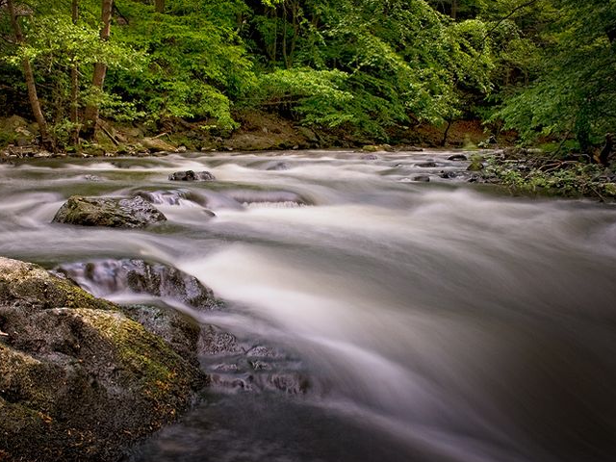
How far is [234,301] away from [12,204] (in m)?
4.34

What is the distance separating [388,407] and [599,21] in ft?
20.7

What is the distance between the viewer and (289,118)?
19.9m

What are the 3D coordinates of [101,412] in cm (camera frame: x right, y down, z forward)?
(-91, 80, 210)

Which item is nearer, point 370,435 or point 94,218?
point 370,435

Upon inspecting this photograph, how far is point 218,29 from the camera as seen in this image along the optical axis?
1508 centimetres

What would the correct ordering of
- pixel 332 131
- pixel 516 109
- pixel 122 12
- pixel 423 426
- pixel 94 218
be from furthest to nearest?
pixel 332 131 > pixel 122 12 > pixel 516 109 > pixel 94 218 > pixel 423 426

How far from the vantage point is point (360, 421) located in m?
2.58

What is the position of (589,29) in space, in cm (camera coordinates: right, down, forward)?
(362, -264, 700)

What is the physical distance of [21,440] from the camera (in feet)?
5.89

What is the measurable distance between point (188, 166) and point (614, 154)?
791 cm

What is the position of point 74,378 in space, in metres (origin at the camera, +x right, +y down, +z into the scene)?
(-1.05, 0.67, 2.14)

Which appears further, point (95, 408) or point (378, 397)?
point (378, 397)

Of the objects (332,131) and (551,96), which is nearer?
(551,96)

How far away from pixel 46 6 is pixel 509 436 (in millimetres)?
13076

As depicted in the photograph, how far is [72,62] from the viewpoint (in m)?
10.3

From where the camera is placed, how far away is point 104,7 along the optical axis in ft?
36.6

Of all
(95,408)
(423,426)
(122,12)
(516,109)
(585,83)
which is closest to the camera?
(95,408)

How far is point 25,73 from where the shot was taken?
34.3 feet

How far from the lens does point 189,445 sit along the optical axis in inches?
84.7

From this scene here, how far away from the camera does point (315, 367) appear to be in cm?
296

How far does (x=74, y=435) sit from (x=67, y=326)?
0.62 metres

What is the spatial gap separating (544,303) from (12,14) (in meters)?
11.4
